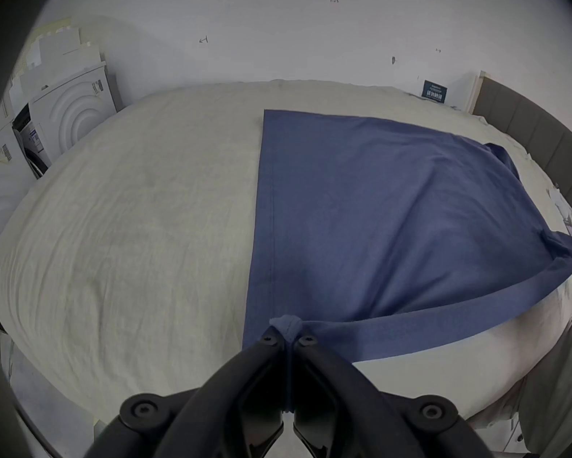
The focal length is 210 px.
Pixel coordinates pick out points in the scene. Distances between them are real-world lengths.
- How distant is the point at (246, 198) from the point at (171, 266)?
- Roughly 112mm
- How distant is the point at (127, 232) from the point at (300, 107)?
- Roughly 445mm
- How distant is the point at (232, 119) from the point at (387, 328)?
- Roughly 453mm
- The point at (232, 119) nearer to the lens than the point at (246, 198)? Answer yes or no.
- No
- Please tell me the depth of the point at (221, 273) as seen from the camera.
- Roughly 172mm
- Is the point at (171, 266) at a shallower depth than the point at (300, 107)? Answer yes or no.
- Yes
